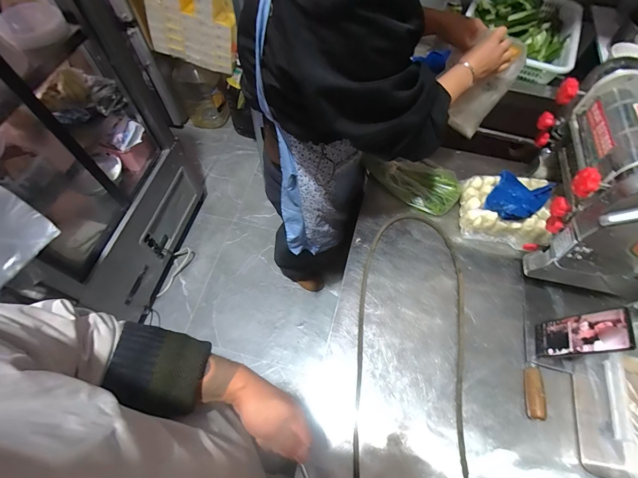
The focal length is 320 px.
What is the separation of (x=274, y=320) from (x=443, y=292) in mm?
909

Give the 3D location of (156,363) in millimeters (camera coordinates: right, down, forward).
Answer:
(-201, 153, 393)

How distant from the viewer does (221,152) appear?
1.872m

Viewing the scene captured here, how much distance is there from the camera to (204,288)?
153.7 cm

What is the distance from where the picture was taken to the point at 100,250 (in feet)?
3.818

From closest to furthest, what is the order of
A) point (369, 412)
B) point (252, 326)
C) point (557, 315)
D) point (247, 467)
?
point (247, 467), point (369, 412), point (557, 315), point (252, 326)

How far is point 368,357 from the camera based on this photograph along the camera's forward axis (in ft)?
2.161

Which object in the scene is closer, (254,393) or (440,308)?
(254,393)

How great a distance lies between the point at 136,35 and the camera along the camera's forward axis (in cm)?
158.1

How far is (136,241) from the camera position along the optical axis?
1.303 meters

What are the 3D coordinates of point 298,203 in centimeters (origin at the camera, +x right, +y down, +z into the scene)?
(-5.4, -9.3, 83.5)

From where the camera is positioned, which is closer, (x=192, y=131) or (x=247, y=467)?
(x=247, y=467)

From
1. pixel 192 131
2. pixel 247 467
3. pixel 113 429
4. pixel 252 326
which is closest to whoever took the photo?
pixel 113 429

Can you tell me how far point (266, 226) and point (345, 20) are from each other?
1337 millimetres

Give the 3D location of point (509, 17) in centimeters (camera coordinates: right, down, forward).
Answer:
(57.9, -67.5, 97.2)

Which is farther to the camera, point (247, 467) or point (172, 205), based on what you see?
point (172, 205)

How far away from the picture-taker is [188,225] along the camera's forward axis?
63.38 inches

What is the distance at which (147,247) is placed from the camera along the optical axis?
1.367 m

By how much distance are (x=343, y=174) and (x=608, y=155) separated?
0.516 m

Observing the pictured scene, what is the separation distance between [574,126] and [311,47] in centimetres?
55.8

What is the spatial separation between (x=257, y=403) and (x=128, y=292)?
3.561 feet

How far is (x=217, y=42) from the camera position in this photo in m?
1.569

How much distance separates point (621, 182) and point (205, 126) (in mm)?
2044
